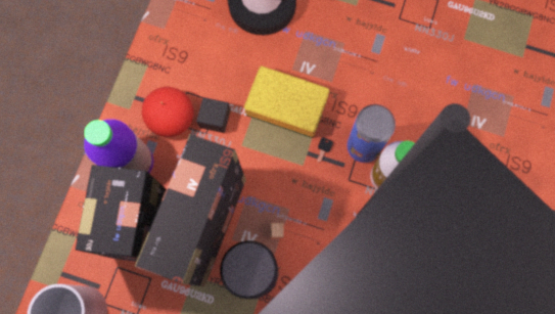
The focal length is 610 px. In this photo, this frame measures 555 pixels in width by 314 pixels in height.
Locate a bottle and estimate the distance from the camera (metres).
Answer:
(117,146), 0.789 metres

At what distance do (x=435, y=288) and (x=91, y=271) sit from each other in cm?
64.2

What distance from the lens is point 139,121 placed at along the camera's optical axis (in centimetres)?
94.4

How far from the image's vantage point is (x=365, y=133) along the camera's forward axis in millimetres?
795

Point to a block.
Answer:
(214, 115)

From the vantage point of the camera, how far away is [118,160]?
2.628ft

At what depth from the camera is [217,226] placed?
799 mm

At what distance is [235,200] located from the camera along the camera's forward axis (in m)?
0.89

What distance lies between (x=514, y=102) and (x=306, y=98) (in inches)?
13.07

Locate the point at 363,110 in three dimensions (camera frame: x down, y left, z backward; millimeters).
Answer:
(-61, -114, -803)

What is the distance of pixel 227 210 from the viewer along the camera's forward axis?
0.84 metres

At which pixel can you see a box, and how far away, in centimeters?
(118,212), 74.2 centimeters

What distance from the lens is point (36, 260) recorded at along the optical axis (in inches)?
61.95

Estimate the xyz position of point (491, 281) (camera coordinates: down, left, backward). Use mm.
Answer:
(77, -132, -373)

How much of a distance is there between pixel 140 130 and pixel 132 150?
135 millimetres

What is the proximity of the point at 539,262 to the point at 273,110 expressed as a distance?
0.57m

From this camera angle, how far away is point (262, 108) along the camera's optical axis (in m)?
0.91

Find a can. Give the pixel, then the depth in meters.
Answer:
[370, 133], 0.795 meters
